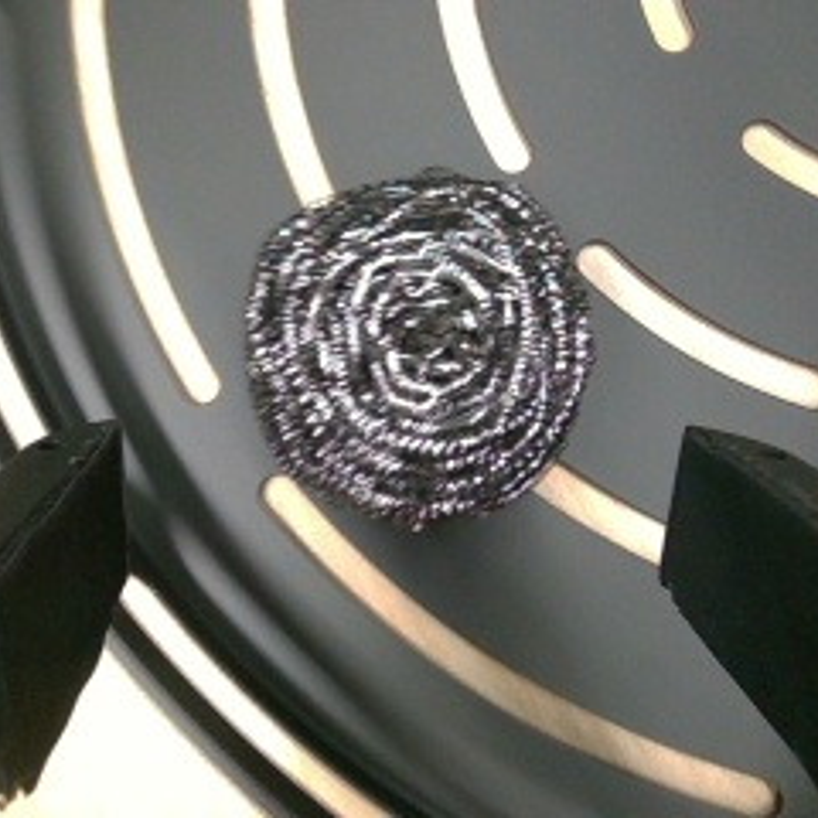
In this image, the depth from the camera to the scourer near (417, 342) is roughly 11.6 cm.
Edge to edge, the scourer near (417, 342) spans 5.7 cm.
